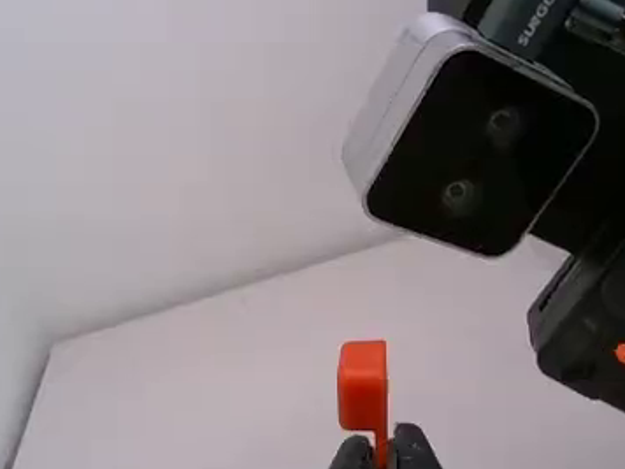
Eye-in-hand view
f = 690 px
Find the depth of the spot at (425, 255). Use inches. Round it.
around 36 inches
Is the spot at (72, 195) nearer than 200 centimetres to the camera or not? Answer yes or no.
yes
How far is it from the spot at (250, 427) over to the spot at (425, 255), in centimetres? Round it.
around 34 centimetres
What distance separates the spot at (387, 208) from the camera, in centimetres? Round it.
around 14 centimetres
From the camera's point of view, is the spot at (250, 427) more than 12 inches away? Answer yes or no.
yes
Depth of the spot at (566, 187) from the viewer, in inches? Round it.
around 6 inches
